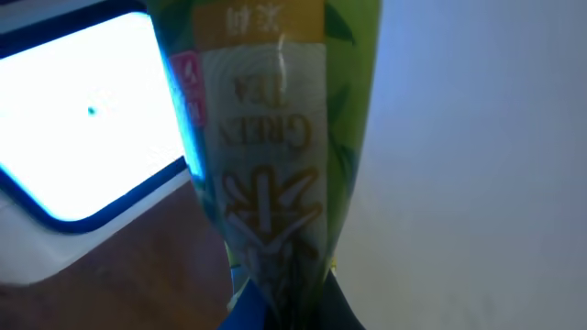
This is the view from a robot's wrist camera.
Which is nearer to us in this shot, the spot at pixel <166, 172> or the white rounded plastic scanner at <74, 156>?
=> The white rounded plastic scanner at <74, 156>.
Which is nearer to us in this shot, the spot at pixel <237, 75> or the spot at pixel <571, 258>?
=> The spot at pixel <237, 75>.
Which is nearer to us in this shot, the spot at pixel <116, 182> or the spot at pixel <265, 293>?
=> The spot at pixel <265, 293>.
